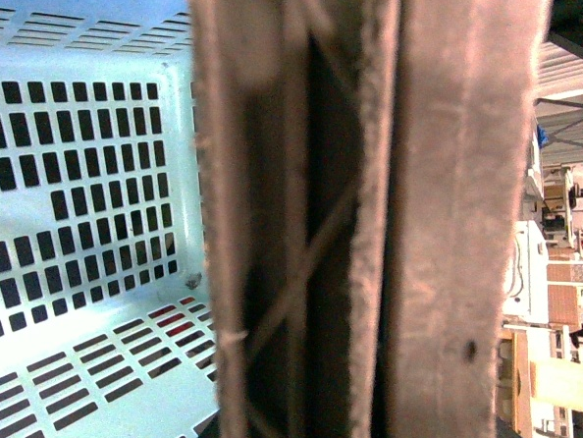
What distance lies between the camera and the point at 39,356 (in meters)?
0.122

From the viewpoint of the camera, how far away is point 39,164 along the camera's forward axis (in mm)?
115

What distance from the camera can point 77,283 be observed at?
0.130m

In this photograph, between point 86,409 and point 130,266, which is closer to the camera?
point 86,409

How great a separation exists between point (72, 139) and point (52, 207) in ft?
0.071

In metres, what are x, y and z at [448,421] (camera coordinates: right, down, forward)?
(0.021, 0.027, 0.051)

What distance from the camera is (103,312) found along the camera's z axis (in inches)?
5.43

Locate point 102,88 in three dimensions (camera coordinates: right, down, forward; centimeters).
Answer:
(-5.9, -4.1, 12.3)

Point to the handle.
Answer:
(446, 227)

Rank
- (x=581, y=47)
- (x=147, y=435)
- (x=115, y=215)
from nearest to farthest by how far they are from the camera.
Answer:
(x=147, y=435)
(x=115, y=215)
(x=581, y=47)

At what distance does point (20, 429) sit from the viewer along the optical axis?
0.101m

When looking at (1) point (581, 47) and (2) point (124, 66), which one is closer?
(2) point (124, 66)

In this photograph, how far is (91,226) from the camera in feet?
0.424

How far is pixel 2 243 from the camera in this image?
0.372ft

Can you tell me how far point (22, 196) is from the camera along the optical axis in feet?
0.374

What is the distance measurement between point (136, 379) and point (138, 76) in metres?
0.096

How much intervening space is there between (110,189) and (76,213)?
0.013m

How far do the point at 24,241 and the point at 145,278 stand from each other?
0.139ft
